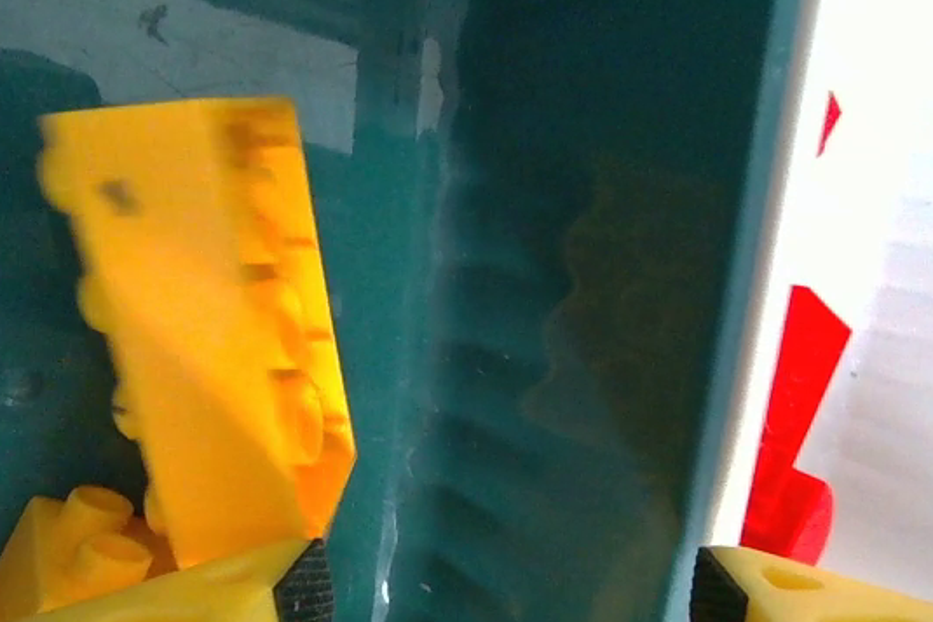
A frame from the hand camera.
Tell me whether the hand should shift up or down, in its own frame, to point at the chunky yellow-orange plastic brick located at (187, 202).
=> up
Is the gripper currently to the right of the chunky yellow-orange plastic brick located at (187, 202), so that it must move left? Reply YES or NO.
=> YES
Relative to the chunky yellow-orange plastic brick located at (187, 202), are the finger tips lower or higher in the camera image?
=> lower
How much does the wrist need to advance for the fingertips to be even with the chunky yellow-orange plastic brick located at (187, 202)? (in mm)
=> 12 mm
